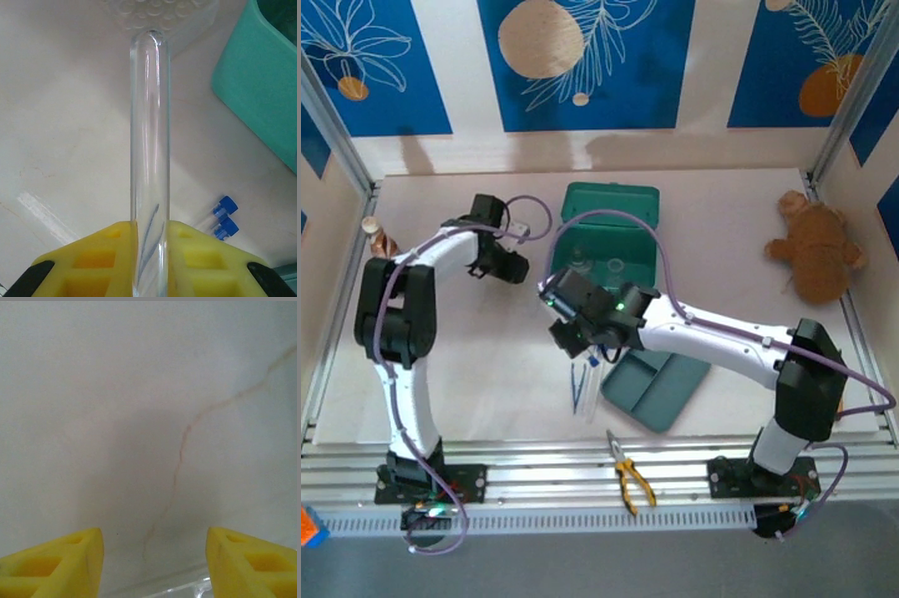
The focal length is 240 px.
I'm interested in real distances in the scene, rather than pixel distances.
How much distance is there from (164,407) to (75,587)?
0.245 feet

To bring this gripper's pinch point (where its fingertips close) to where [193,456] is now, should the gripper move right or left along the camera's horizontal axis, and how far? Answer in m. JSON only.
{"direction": "right", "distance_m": 0.018}

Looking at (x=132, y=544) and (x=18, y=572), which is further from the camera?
(x=132, y=544)

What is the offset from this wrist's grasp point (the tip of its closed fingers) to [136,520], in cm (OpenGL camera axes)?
(-0.8, 0.2, -1.7)

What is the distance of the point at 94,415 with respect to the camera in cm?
10.7

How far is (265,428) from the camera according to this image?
0.11 m

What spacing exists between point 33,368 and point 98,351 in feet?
0.10

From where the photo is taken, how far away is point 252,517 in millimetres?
111

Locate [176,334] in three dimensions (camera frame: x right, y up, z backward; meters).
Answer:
(0.012, 0.050, -0.104)

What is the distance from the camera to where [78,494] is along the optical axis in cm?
10.9

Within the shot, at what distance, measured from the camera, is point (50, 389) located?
10.6cm

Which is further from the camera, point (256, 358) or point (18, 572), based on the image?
point (256, 358)

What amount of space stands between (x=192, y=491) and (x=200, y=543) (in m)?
0.02

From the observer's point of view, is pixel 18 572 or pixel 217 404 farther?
pixel 217 404

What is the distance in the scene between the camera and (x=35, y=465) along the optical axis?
10.8 cm

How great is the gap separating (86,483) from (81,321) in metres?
0.07

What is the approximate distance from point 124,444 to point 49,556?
0.174 ft

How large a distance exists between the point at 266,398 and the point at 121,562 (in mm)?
99

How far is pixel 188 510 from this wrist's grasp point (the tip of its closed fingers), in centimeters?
2.4

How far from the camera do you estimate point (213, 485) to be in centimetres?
11.0

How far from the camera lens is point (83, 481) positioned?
0.357 ft

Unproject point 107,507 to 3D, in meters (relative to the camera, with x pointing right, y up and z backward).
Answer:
(-0.019, -0.026, -0.110)

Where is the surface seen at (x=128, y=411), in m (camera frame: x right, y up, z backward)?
(-0.009, 0.017, -0.107)

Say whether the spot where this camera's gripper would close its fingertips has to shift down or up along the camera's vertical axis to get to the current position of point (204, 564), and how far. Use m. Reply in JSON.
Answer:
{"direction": "down", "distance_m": 0.019}

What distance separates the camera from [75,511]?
110 millimetres
